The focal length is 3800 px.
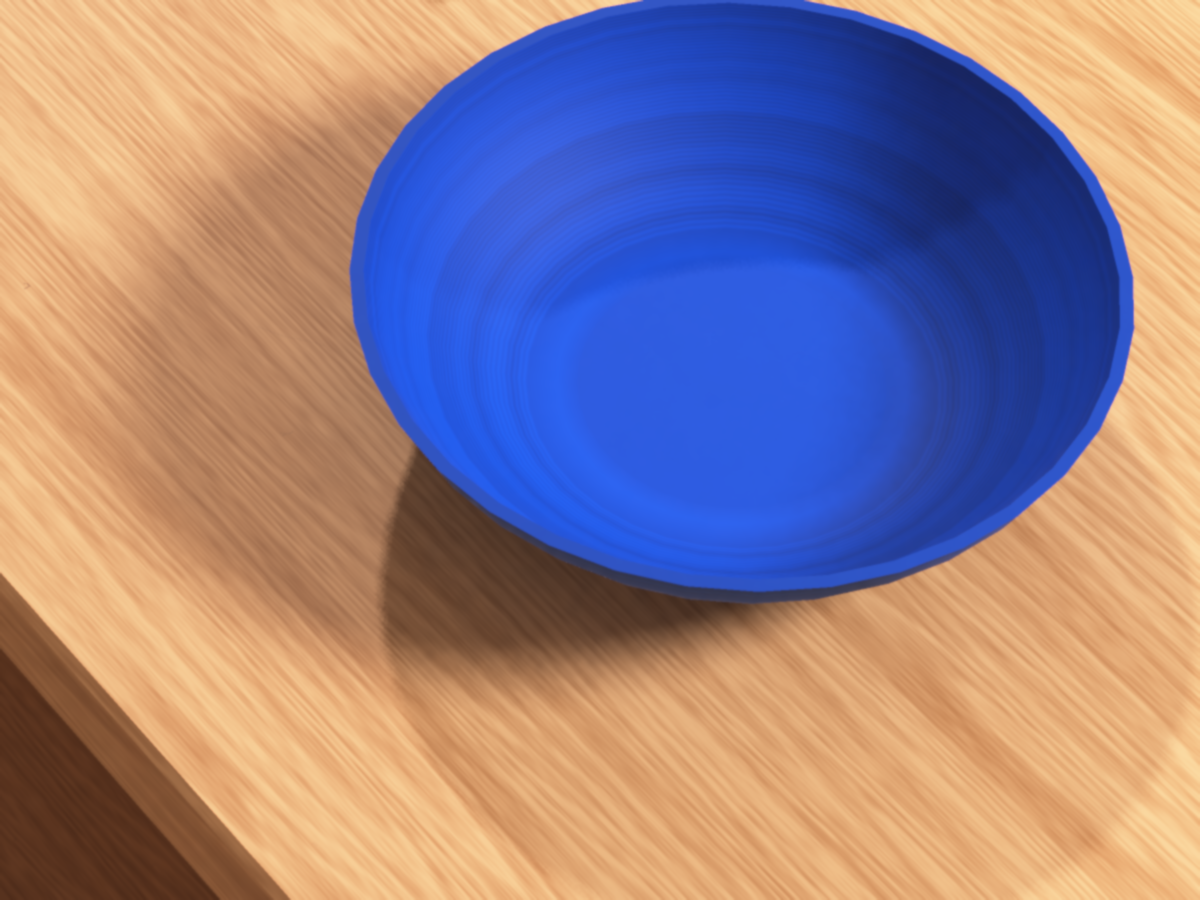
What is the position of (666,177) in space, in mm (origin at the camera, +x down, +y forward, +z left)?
(-62, 863, -15)

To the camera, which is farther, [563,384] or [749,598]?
[563,384]

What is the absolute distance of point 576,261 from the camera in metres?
0.853

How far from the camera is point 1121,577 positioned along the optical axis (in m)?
0.811

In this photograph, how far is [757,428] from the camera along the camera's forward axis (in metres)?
0.828

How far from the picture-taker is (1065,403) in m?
0.806

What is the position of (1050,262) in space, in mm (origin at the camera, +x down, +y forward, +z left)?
(-41, 832, -99)

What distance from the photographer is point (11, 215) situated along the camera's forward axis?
86.4 cm

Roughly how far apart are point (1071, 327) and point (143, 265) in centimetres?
20.8

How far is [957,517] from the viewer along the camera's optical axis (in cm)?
79.7

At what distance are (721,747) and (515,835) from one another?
0.156 ft

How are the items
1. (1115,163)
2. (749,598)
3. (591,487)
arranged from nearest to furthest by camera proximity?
(749,598)
(591,487)
(1115,163)

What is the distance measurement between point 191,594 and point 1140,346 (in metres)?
0.220

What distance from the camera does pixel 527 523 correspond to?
76.3cm

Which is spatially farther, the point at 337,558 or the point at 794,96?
the point at 794,96

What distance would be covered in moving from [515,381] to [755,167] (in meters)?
0.080

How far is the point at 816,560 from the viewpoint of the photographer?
2.621 feet
